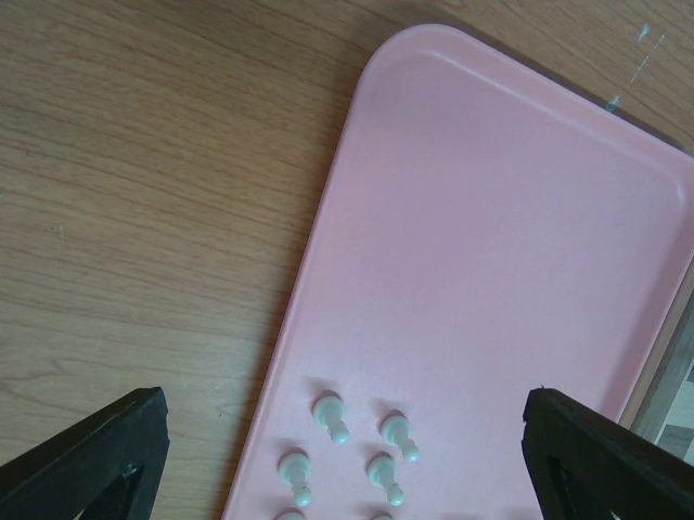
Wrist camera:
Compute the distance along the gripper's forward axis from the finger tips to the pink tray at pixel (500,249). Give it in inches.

roughly 5.0 inches

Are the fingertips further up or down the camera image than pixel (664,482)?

up

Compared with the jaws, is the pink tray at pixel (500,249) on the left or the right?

right

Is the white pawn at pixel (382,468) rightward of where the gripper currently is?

yes

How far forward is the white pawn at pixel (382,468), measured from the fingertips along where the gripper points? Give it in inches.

roughly 3.2 inches

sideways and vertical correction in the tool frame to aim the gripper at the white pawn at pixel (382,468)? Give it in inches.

right 0.8 inches; down 4.6 inches

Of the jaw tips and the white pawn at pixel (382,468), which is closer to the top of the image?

the jaw tips

